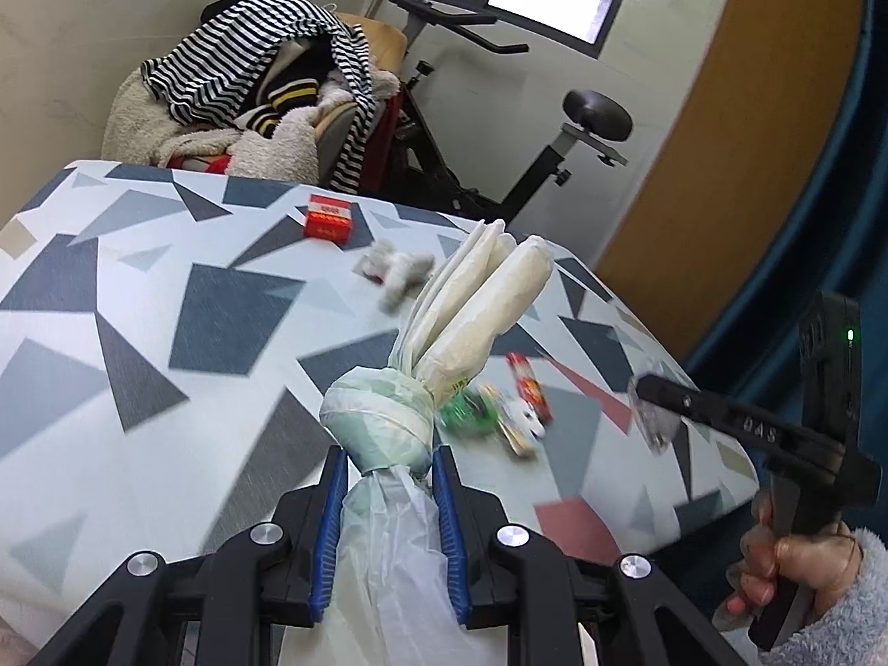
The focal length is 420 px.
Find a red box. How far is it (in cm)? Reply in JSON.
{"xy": [328, 219], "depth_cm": 48.2}
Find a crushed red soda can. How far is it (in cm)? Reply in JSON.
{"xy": [530, 390], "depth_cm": 37.4}
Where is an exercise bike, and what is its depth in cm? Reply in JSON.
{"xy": [597, 122], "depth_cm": 83.3}
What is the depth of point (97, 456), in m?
0.211
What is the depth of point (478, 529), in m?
0.080
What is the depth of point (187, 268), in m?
0.374
